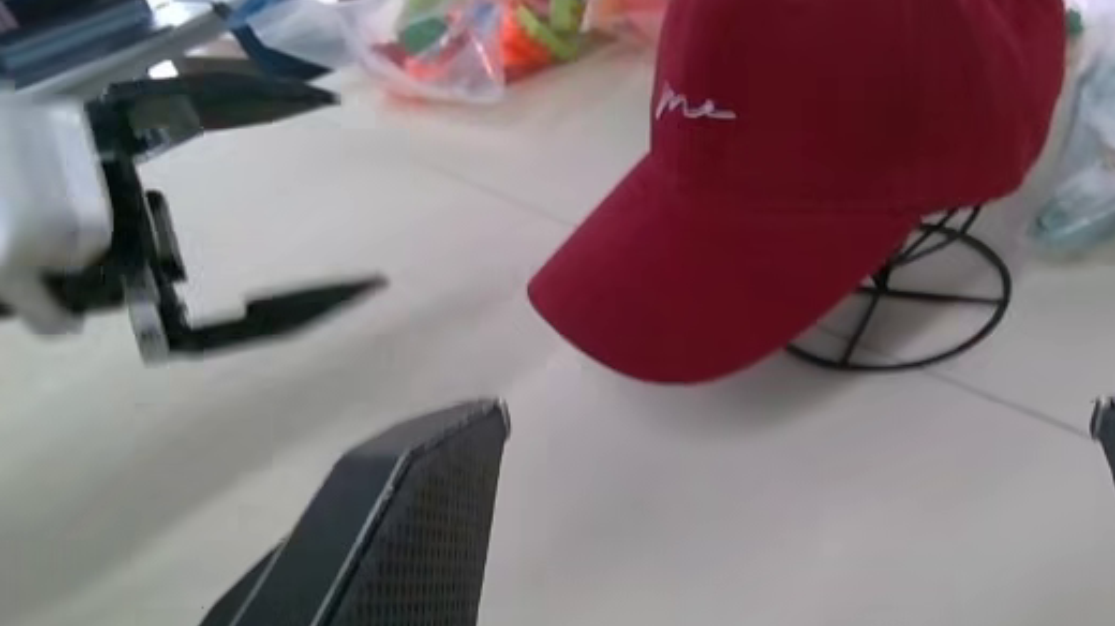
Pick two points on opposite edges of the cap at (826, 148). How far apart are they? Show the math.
Actual span ≈ 13.3 cm
Endpoints: (656, 64), (948, 209)
Span in the image = √((948 − 656)² + (209 − 64)²) = 326 px
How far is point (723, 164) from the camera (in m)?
0.337
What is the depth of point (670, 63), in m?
0.346
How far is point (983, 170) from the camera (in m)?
0.334
